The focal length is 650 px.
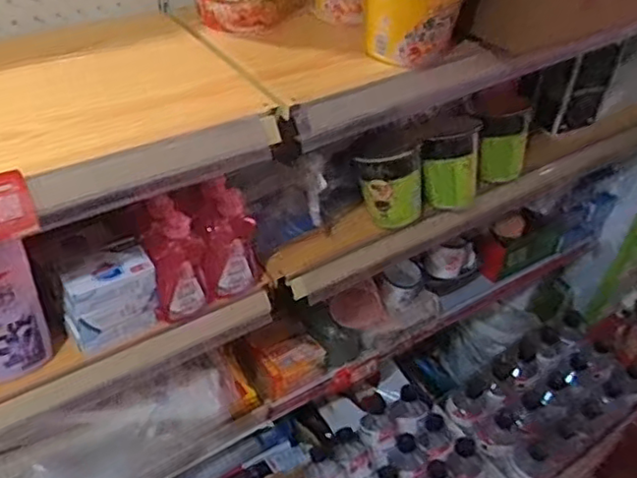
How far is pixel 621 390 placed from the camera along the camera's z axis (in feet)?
3.751

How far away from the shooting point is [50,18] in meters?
0.785

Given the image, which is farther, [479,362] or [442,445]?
[479,362]

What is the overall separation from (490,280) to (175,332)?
0.807 meters

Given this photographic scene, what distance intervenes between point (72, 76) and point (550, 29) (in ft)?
1.834

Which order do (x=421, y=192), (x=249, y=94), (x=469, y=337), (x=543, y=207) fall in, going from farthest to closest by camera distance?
(x=469, y=337), (x=543, y=207), (x=421, y=192), (x=249, y=94)

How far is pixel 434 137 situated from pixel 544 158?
0.358m

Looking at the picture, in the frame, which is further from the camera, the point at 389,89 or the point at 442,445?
the point at 442,445

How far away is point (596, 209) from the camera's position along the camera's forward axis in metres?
1.400

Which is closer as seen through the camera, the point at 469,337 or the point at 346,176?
the point at 346,176

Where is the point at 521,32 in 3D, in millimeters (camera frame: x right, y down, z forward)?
(245, -249, 789)

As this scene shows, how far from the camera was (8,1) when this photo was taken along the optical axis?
2.454 feet

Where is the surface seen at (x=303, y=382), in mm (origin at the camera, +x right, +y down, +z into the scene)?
(-26, 242, 1092)

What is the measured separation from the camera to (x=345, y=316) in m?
1.141

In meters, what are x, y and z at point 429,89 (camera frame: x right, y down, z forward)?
(0.163, -0.221, 0.959)

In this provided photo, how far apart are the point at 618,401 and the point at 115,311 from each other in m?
0.865

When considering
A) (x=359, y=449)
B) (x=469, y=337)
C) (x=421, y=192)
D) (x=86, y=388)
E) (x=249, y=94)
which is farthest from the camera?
(x=469, y=337)

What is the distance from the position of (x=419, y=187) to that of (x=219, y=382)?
1.344ft

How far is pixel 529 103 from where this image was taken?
115.4 centimetres

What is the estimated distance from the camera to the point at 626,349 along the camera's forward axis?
1.258 meters

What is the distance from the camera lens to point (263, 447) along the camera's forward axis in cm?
118.4

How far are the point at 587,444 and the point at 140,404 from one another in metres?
0.739

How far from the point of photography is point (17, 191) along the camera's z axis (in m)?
0.551
